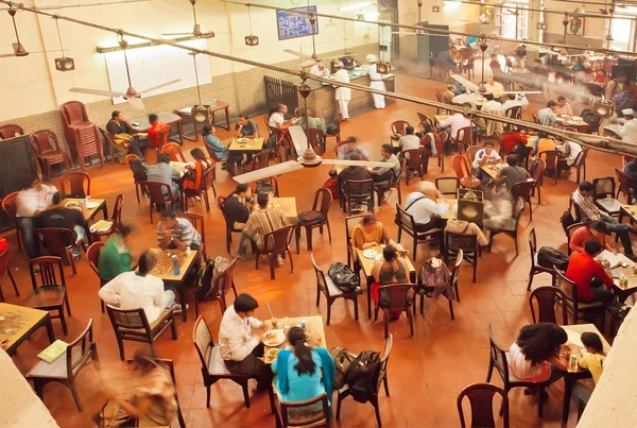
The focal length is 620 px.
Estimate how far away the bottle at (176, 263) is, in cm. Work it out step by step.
Endpoints: (175, 254), (177, 275)
Physical span ≈ 25.1 cm
Span in pixels = √((177 − 175)² + (275 − 254)²) = 21 px
Depth = focal length × physical span / span in pixels = 620 × 25.1 / 21 = 741.0 cm
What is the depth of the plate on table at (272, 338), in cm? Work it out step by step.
Endpoints: (262, 338), (285, 338)
Physical span ≈ 23.1 cm
Span in pixels = 285 − 262 = 23 px
Depth = focal length × physical span / span in pixels = 620 × 23.1 / 23 = 622.7 cm
